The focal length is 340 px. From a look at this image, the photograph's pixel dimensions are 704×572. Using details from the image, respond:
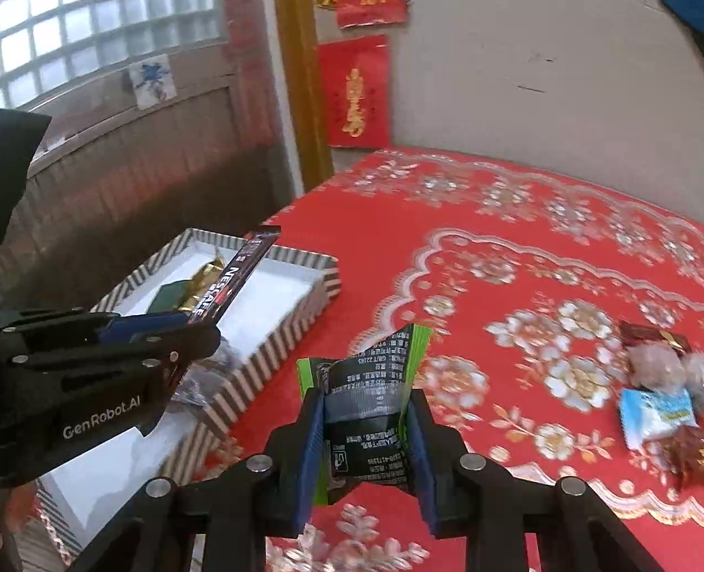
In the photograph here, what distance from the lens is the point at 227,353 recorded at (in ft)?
0.83

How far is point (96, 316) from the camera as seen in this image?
141 mm

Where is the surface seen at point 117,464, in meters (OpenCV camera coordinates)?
(-0.189, 0.137, 0.195)

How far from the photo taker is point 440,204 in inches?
18.17

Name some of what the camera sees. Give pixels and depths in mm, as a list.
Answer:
- crumpled black-green packet (368, 395): 102 mm
- striped tray (265, 367): 246 mm
- Nescafe stick (237, 276): 195 mm
- red tablecloth (520, 240): 377 mm

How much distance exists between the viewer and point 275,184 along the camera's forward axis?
0.76 meters

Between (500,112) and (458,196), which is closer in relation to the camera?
(458,196)

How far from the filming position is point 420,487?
73mm

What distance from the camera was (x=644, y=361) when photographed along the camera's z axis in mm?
191

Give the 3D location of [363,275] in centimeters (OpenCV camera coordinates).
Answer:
(1.2, -1.1, 34.8)

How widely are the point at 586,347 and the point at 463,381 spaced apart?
0.404ft

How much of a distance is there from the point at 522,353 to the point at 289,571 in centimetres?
23.4

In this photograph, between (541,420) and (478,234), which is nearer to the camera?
(541,420)

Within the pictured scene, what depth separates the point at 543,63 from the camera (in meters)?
0.45

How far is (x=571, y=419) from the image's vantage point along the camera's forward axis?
0.642ft

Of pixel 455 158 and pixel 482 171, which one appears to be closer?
pixel 482 171

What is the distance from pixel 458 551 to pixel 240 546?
0.16 meters

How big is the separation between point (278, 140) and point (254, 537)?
2.606 feet
